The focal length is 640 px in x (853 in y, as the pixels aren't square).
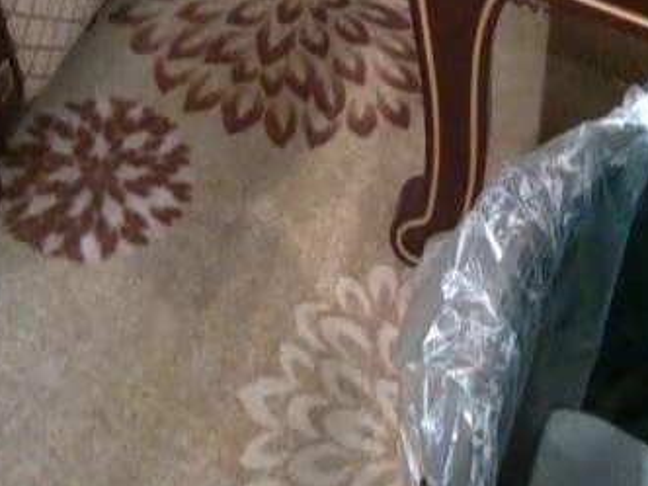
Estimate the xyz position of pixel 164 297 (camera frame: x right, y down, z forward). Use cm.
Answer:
(-16.9, 4.5, 73.3)

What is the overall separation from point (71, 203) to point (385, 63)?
457mm

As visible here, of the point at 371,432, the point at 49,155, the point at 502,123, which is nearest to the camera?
the point at 371,432

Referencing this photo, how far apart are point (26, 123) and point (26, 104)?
5.6 cm

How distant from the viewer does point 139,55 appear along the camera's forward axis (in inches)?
36.94

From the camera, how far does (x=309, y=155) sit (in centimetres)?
86.2

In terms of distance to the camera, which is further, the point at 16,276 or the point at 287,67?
the point at 287,67

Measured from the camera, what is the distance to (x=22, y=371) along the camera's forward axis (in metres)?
0.68

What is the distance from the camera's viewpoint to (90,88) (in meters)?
0.90

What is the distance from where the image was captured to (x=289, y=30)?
0.99 meters

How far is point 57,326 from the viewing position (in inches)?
27.84

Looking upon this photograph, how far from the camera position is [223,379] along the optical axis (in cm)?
68.4

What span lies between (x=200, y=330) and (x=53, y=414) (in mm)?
148

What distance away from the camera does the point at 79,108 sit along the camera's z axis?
876mm

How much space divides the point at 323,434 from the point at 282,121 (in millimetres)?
363

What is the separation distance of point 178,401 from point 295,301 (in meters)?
0.15

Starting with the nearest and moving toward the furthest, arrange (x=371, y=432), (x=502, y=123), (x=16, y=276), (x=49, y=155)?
(x=371, y=432), (x=16, y=276), (x=49, y=155), (x=502, y=123)

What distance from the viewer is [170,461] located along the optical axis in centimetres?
63.4

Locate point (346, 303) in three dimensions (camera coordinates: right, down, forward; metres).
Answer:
(0.029, 0.052, 0.740)

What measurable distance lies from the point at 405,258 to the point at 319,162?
0.530ft

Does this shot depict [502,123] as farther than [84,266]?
Yes

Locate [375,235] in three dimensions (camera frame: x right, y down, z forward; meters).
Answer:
(0.067, -0.008, 0.796)

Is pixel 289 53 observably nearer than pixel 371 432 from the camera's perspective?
No
